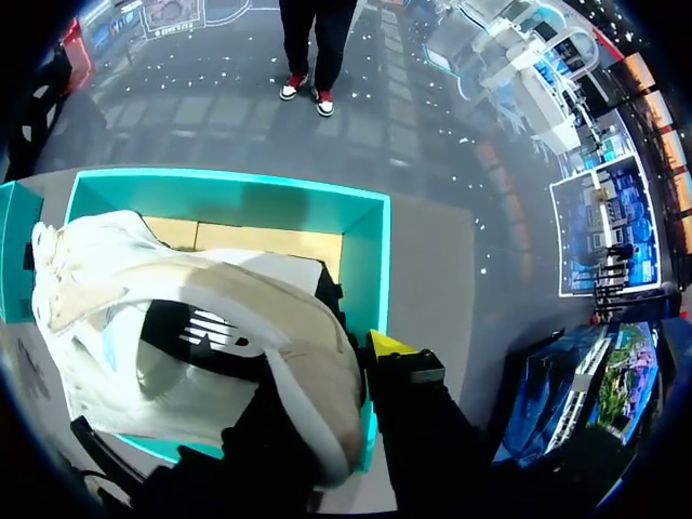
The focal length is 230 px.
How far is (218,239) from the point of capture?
0.909ft

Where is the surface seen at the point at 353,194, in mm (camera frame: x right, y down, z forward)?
(2, -49, 198)

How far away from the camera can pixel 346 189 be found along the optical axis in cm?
19.7

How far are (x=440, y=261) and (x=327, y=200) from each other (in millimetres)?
273

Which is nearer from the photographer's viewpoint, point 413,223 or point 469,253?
point 413,223

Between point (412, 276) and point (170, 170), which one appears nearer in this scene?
point (170, 170)

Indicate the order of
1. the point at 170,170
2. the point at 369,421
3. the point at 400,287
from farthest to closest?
the point at 400,287 > the point at 369,421 > the point at 170,170

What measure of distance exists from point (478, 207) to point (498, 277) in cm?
17.7

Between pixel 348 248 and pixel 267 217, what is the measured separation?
0.109 m

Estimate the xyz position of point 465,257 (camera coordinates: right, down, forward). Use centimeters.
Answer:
(23.0, 1.8, 42.1)

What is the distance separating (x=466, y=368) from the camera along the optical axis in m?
0.416

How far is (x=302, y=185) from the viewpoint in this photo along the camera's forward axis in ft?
0.606

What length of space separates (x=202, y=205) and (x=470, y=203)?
514 millimetres

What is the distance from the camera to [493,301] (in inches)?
17.89

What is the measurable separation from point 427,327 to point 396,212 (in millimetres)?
208

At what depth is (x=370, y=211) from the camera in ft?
0.766

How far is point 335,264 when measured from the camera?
12.76 inches

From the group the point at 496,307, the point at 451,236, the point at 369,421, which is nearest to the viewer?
the point at 369,421

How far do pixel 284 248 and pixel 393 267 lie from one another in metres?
0.172

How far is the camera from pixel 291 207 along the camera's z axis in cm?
22.6

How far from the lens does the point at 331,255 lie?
32.3 cm

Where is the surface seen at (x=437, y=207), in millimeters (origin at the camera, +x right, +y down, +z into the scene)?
(166, -81, 415)

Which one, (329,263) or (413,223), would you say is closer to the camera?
(329,263)
